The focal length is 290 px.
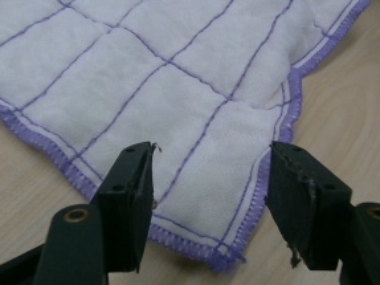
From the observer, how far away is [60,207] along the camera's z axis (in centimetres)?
12.6

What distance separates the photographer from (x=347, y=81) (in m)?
0.180

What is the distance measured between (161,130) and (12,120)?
7.5 cm

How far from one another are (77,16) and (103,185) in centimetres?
15.7

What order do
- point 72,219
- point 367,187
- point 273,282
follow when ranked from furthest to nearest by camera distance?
point 367,187
point 273,282
point 72,219

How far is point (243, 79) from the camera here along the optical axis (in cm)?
17.3

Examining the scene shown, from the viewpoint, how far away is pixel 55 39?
0.577ft

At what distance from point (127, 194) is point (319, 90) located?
14.8 cm

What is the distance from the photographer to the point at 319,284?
11.9cm

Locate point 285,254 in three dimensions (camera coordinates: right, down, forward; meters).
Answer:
(0.041, 0.048, 0.124)

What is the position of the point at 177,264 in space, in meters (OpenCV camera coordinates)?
(-0.005, 0.050, 0.119)

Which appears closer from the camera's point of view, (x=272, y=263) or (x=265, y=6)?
(x=272, y=263)

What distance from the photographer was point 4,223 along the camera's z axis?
0.396 feet

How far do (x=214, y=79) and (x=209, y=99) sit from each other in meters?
0.016

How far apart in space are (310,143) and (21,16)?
193 millimetres

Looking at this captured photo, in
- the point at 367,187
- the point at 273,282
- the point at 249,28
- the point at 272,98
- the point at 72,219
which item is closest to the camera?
the point at 72,219

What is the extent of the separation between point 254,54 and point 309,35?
0.156ft

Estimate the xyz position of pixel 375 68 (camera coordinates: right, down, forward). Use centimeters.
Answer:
(12.2, -4.9, 18.9)

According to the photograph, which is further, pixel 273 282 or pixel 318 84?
pixel 318 84

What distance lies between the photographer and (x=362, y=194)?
0.142m

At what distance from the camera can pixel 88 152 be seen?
0.461 feet

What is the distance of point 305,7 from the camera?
0.700ft
